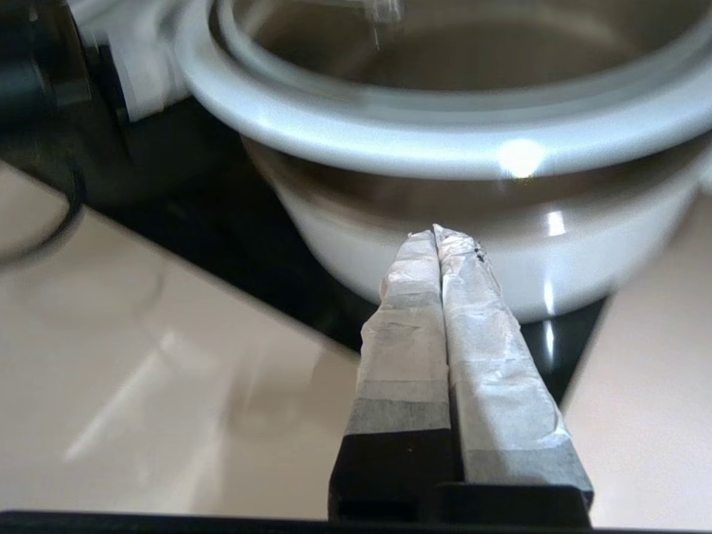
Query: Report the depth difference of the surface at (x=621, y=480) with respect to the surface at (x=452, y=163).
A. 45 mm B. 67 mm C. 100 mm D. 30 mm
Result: B
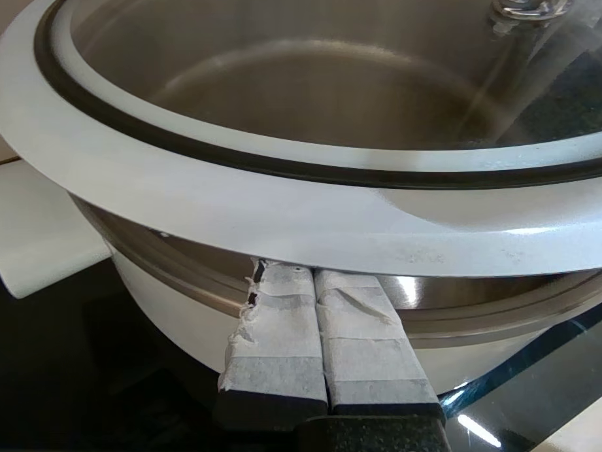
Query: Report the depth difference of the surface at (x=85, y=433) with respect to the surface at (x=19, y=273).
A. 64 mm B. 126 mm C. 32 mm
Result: C
